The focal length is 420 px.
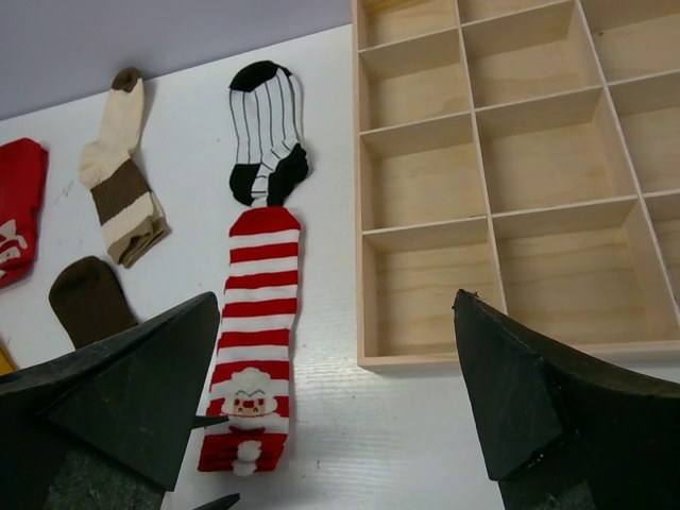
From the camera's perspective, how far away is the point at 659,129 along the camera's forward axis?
1.203 ft

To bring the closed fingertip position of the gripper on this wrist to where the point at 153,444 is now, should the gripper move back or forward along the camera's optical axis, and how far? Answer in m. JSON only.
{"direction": "back", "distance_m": 0.047}

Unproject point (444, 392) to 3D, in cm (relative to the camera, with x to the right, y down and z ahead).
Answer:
(7.9, 11.6, 34.5)

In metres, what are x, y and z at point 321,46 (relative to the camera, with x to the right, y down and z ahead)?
(-0.035, -0.268, 0.537)

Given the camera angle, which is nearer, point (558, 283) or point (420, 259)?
point (558, 283)

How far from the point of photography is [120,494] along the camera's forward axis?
0.089 metres

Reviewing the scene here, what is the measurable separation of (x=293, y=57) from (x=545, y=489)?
56.5 cm

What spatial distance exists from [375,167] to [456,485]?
297 millimetres

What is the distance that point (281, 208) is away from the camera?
17.34 inches

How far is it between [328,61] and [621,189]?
0.363m

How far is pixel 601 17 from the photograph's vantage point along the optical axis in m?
0.408

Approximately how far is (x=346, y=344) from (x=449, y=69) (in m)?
0.316

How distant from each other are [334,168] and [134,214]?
260 mm

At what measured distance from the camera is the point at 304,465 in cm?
35.7

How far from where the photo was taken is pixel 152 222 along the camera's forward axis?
49.9cm

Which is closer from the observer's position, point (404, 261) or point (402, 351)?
point (402, 351)

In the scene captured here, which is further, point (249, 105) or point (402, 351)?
point (249, 105)

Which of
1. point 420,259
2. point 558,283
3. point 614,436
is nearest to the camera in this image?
point 614,436

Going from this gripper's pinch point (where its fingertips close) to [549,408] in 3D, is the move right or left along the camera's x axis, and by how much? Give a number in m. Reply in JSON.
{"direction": "right", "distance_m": 0.043}

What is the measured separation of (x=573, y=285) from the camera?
1.123ft

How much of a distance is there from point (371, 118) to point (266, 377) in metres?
0.288

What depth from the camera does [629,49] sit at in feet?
1.325

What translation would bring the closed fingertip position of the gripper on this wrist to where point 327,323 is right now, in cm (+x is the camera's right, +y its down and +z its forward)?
(-1.5, 4.9, 24.9)

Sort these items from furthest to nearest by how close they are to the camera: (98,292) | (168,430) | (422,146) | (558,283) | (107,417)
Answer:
(98,292)
(422,146)
(558,283)
(168,430)
(107,417)

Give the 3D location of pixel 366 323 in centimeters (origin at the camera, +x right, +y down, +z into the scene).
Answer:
(1.4, 5.8, 34.3)

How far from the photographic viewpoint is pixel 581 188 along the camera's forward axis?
14.50 inches

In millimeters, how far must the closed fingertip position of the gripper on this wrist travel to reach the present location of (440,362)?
189
